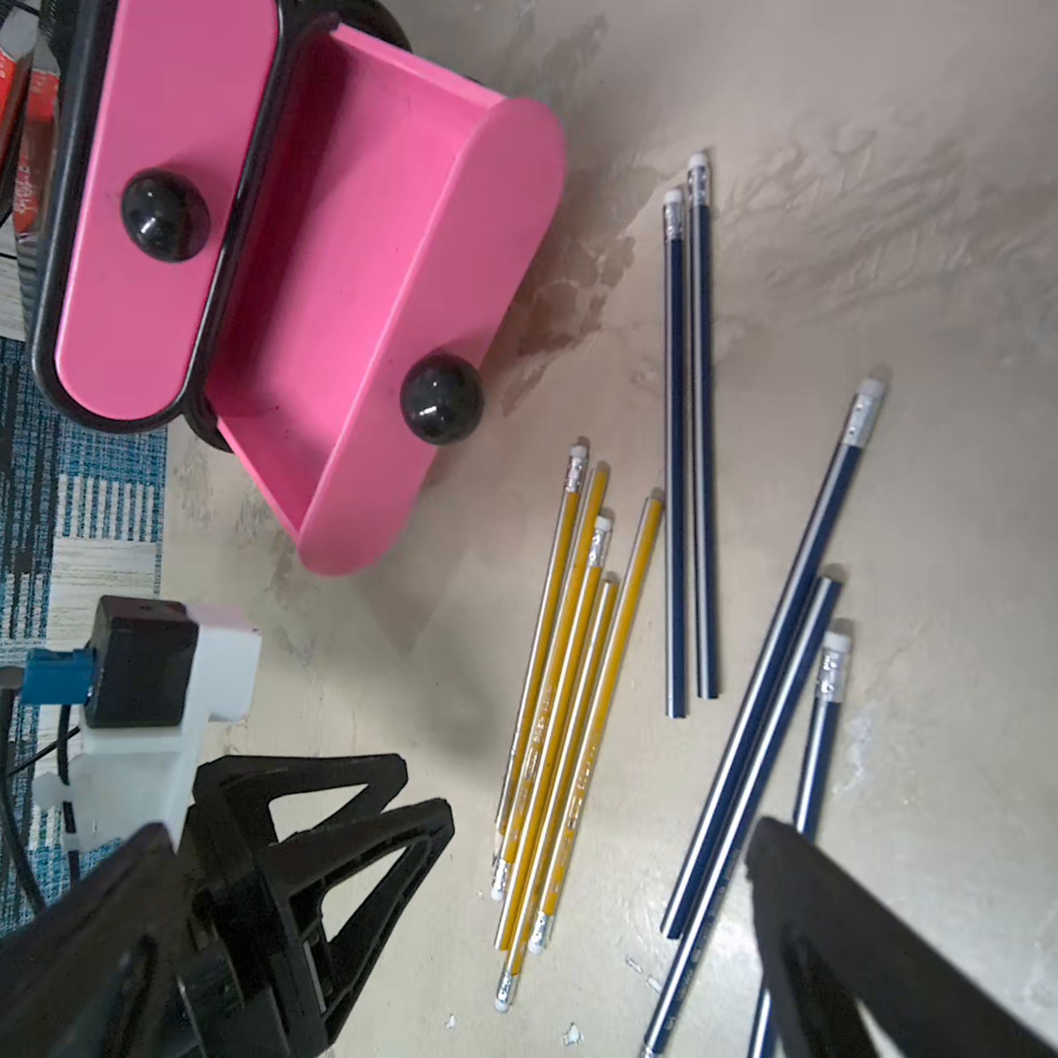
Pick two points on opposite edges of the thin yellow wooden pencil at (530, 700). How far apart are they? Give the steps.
True size ≈ 18.6 cm
Opposite edges: (498, 857), (583, 443)
Size in the image = √((583 - 498)² + (857 - 443)²) = 423 px
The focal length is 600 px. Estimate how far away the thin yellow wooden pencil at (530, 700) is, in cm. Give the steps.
Depth = focal length × true size / size in the image = 600 × 18.6 / 423 = 26.4 cm
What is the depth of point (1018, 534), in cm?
15.8
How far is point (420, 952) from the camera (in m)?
0.321
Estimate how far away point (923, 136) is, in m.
0.181
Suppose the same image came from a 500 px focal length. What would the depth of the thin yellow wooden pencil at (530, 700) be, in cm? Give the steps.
Depth = focal length × true size / size in the image = 500 × 18.6 / 423 = 22.0 cm
